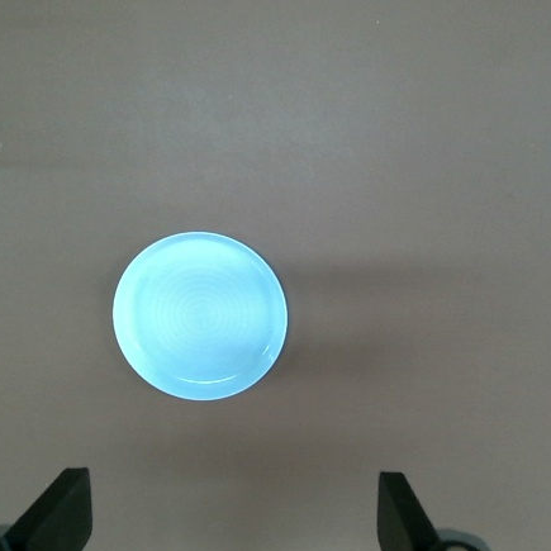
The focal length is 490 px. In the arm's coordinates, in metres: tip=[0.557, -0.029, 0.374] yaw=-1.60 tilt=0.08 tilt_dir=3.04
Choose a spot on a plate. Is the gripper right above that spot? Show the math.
Plate: at (199, 300)
Going straight down, the gripper lands at: (260, 293)
Error right in the picture ≈ -0.065 m
Error up in the picture ≈ -0.007 m
Picture right, in the arm's axes = (cos(yaw), sin(yaw)) = (cos(-1.60), sin(-1.60)) = (-0.029, -1.000)
Picture up, in the arm's axes = (-sin(yaw), cos(yaw)) = (1.000, -0.029)
Move = error right · picture right + error up · picture up = -0.065 · (-0.029, -1.000) + (-0.007) · (1.000, -0.029) = (-0.005, 0.065) m
Target = tip + move = (0.557, -0.029) + (-0.005, 0.065) = (0.552, 0.036) m
Length of the move = √((-0.005)² + 0.065²) = 0.065 m
Lined up (within 0.02 m)? 0.065 ≥ 0.02, so no
